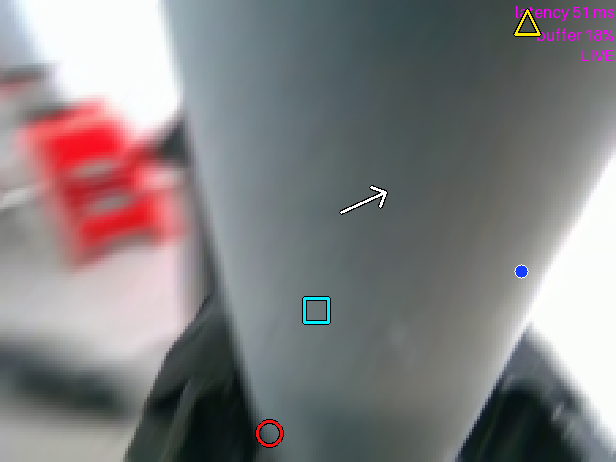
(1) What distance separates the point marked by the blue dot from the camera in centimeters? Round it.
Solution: 5cm.
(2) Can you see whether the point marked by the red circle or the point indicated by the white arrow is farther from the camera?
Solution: The point marked by the red circle.
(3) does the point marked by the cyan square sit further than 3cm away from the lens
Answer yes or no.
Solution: Yes.
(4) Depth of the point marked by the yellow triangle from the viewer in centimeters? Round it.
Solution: 3cm.
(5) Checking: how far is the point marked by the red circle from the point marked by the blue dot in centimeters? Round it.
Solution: 4cm.
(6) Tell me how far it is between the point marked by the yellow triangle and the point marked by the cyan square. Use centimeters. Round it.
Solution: 4cm.
